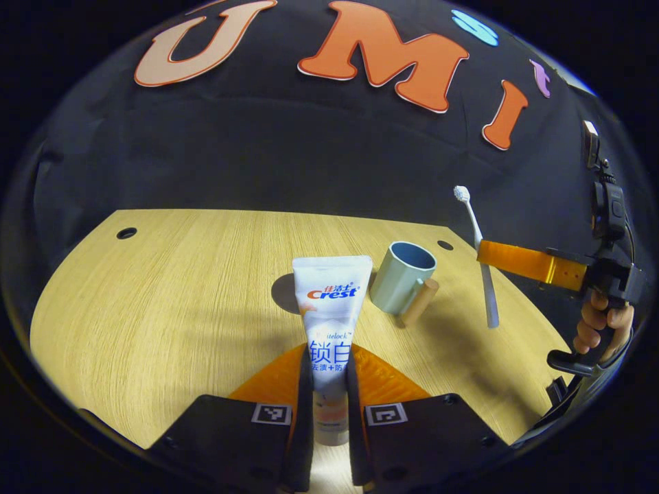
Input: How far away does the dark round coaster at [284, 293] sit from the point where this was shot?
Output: 29.8 cm
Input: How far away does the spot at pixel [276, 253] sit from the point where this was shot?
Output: 37.9 cm
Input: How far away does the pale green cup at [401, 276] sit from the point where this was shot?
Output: 26.5 cm
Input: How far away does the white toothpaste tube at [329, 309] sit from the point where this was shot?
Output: 11.8 cm
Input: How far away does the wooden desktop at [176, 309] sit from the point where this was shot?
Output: 22.5 cm
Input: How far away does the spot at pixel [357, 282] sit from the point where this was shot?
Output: 11.5 cm
